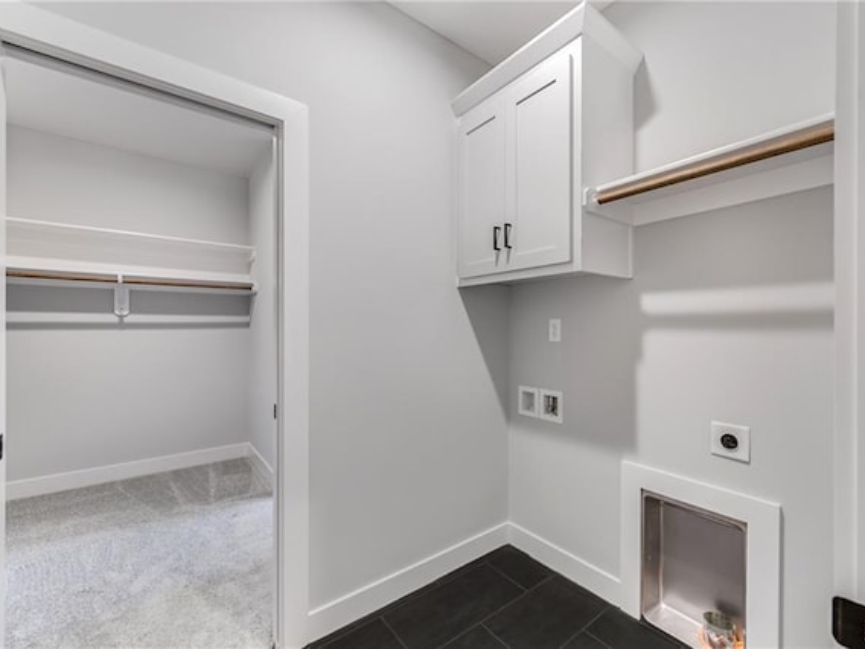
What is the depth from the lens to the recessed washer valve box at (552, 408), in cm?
209.0
